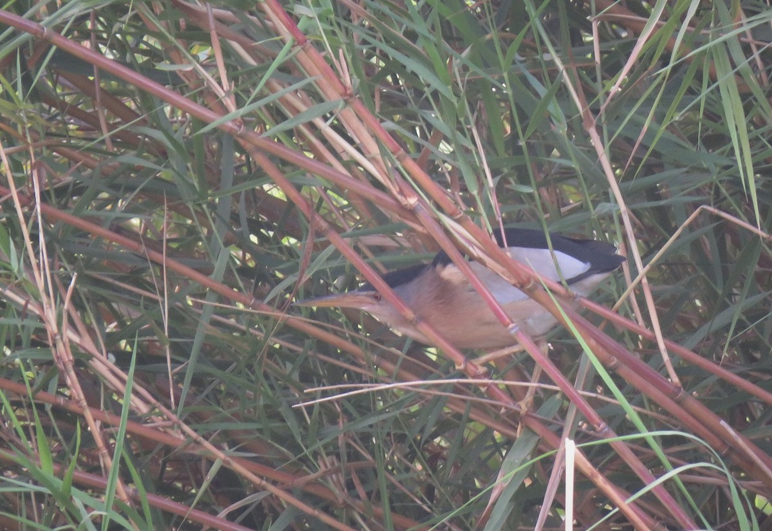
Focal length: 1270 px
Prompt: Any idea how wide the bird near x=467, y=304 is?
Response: Around 0.108 m across.

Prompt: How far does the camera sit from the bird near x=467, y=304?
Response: 1.184 m or so.

